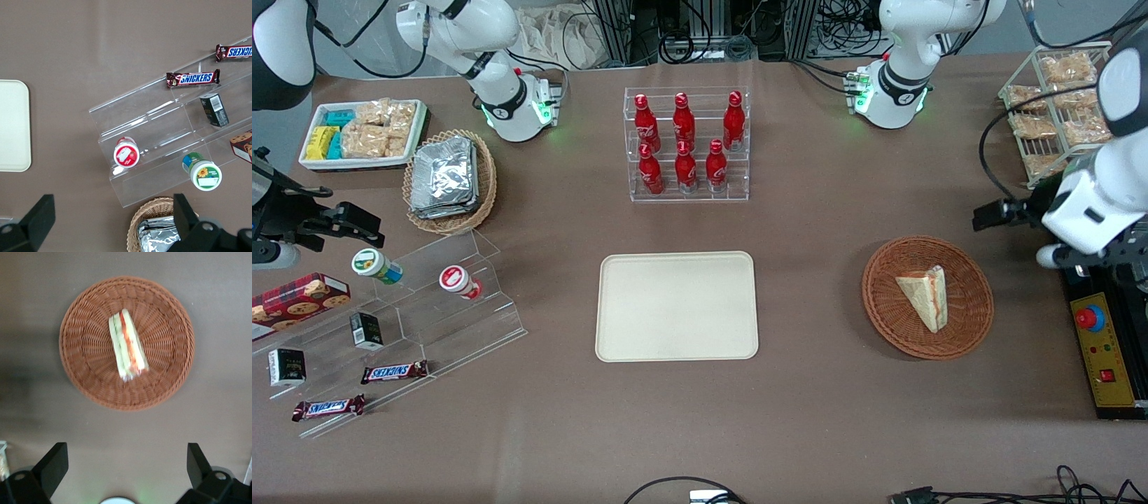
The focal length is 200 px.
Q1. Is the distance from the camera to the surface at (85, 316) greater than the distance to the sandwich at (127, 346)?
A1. Yes.

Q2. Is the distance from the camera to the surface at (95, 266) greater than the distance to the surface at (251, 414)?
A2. No.

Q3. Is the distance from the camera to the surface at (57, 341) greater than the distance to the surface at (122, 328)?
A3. Yes.

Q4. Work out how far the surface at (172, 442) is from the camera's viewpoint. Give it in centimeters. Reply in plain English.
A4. Approximately 57.8 cm.

